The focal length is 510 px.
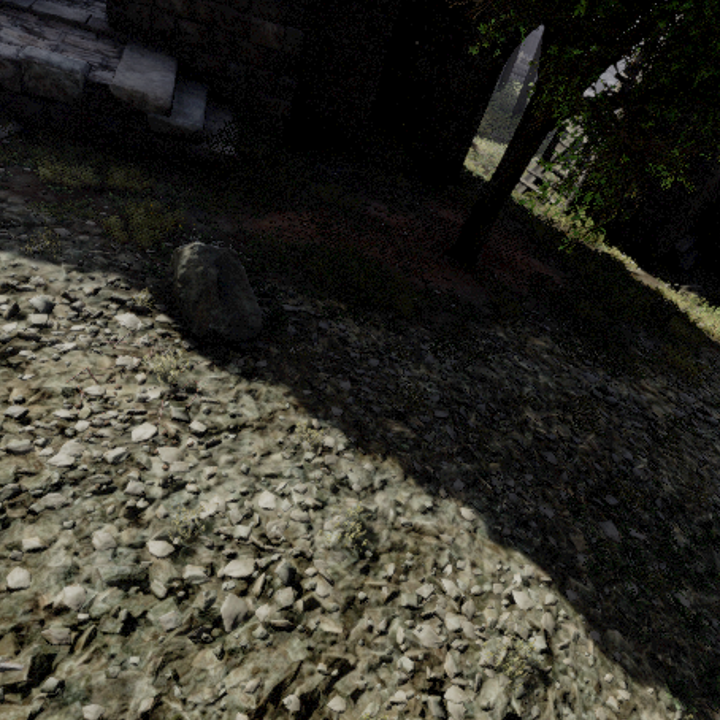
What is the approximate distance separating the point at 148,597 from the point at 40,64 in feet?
26.9

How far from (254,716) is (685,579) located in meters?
4.56

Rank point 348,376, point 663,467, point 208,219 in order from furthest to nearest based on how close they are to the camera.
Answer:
point 208,219 → point 663,467 → point 348,376

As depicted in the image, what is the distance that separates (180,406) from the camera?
493 centimetres

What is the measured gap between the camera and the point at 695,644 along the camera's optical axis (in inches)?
176

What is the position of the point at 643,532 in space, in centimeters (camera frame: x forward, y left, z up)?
(549, -331, -201)

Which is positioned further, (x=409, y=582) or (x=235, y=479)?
(x=235, y=479)

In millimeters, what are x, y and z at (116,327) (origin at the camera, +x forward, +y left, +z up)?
(5542, 2445, 314)

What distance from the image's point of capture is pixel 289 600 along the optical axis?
12.1ft

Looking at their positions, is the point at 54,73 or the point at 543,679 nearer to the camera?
the point at 543,679

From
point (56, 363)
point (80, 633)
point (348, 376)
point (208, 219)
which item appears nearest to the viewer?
point (80, 633)

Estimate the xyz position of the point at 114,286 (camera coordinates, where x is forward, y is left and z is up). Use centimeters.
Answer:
(610, 270, 81)

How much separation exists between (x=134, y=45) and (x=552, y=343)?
9185mm

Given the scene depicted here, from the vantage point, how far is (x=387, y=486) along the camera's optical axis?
192 inches

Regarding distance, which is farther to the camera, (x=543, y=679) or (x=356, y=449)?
(x=356, y=449)

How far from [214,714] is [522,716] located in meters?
2.17

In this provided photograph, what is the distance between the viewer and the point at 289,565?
12.8 ft

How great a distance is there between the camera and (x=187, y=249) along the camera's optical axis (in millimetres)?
5499

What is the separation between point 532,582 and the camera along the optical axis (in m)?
4.47

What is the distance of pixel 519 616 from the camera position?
13.6 feet

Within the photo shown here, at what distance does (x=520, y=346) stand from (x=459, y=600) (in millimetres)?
4856

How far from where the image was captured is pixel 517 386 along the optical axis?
7.07 m

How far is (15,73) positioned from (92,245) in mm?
3698
